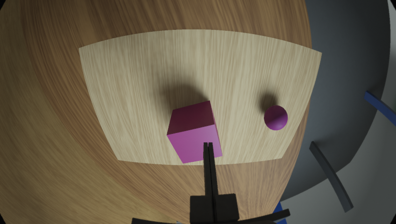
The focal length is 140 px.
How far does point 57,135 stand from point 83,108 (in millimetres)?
319

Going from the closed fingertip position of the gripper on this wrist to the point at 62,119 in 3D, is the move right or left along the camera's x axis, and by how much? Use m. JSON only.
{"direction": "left", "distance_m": 0.328}

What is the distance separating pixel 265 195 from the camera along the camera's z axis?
41.3 centimetres

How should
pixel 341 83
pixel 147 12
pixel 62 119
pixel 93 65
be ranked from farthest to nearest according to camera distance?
pixel 341 83 → pixel 62 119 → pixel 93 65 → pixel 147 12

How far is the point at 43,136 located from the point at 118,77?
0.43 meters

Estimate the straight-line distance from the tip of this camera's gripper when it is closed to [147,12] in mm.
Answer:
173

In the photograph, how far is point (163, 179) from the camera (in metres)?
0.32

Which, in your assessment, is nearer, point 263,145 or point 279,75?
point 279,75

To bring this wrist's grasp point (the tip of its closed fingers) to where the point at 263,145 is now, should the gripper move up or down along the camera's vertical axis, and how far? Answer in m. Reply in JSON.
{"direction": "down", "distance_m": 0.034}

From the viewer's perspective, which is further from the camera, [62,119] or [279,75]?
[62,119]

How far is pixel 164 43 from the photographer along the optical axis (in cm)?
15.5

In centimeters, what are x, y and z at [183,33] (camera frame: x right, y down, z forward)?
(-1.7, -9.6, 14.9)

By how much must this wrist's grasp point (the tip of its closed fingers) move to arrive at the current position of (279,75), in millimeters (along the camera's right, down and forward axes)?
(113, -90, 47)

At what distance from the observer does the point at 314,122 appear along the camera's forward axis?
143.3 cm

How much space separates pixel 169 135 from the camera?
158mm

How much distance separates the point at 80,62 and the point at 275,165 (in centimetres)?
47.3

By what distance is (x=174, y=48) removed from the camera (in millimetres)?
159

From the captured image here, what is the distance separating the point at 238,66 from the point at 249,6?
0.277 ft

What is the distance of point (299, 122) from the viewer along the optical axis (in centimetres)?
22.7

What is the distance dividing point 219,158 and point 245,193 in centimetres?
23.3

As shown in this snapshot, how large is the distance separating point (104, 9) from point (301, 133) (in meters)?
0.42

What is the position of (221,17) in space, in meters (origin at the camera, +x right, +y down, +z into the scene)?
(0.028, -0.114, 0.139)

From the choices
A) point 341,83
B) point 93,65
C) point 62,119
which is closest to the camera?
point 93,65

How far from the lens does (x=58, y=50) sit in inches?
5.39

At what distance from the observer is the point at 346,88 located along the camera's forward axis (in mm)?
1139

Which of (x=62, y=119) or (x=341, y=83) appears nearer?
(x=62, y=119)

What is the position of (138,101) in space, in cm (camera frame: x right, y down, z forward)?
(-9.2, -1.6, 19.8)
